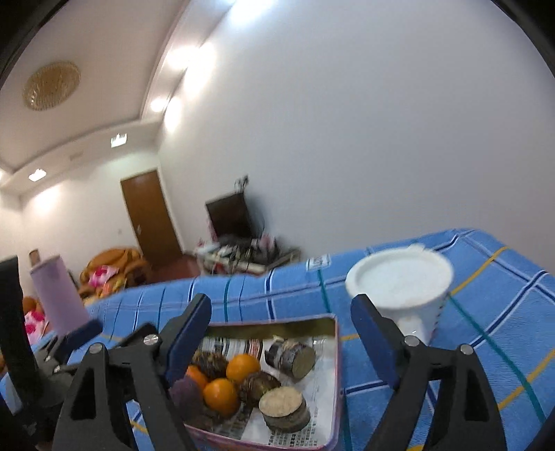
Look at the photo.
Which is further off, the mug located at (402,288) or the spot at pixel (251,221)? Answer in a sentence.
The spot at pixel (251,221) sits farther back.
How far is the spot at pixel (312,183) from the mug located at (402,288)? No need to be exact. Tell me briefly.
~127 cm
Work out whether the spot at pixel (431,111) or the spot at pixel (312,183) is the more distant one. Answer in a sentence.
That's the spot at pixel (312,183).
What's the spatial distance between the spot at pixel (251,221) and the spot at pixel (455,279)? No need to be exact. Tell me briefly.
About 173 cm, straight-line.
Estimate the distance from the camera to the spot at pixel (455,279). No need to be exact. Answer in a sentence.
The spot at pixel (455,279) sits about 20 cm away.
